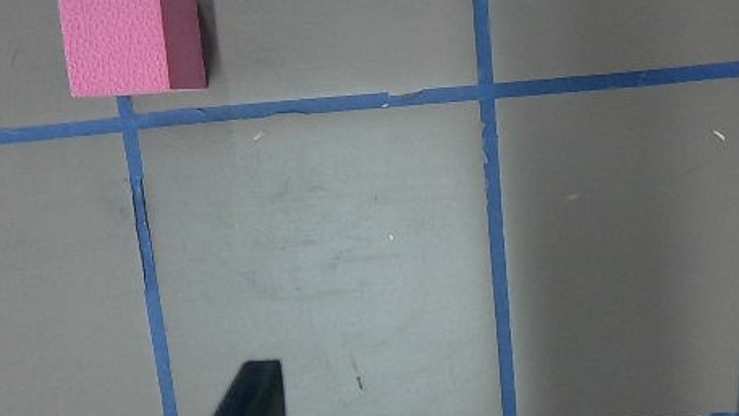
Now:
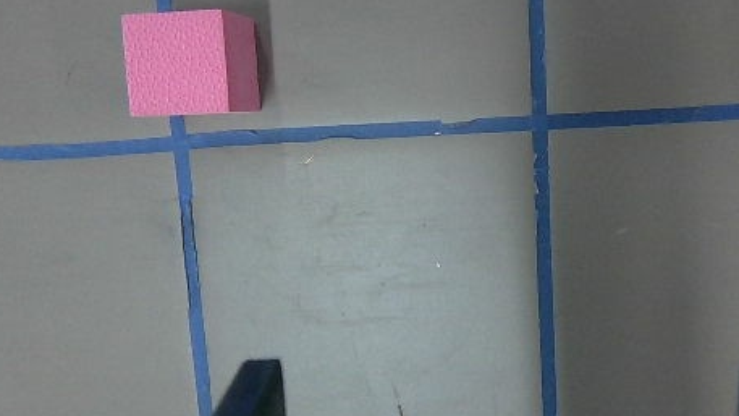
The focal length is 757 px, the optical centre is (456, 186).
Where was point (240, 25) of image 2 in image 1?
[179, 1]
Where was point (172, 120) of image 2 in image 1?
[119, 101]
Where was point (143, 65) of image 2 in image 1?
[81, 45]
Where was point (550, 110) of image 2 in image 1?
[496, 79]
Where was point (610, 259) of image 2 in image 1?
[561, 226]
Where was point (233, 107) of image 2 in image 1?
[175, 84]
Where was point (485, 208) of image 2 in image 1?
[436, 178]
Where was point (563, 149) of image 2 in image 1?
[511, 118]
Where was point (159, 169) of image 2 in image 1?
[108, 150]
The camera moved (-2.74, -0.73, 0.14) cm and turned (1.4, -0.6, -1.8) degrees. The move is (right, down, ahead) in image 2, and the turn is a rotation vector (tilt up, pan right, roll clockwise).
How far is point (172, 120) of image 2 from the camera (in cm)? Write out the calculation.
Match in image 1: (119, 101)
Lens distortion: small
With the camera's turn undone = (119, 101) rotated by (-1.4, 0.6, 1.8) degrees = (132, 110)
Disparity in x = 132 - 172 = -40 px
Pixels from centre = 132 - 456 = -324 px
Depth = (focal length * move right - pixels from centre * move ahead) / disparity = (757 * (-2.74) - (-324) * 0.14) / (-40) = (-2074.18 - (-45.36)) / (-40) = -2028.82 / (-40) = 50.7 cm
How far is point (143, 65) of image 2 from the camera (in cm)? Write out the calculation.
Match in image 1: (81, 45)
Lens distortion: small
With the camera's turn undone = (81, 45) rotated by (-1.4, 0.6, 1.8) degrees = (97, 53)
Disparity in x = 97 - 143 = -46 px
Pixels from centre = 97 - 456 = -359 px
Depth = (focal length * move right - pixels from centre * move ahead) / disparity = (757 * (-2.74) - (-359) * 0.14) / (-46) = (-2074.18 - (-50.26)) / (-46) = -2023.92 / (-46) = 44.0 cm
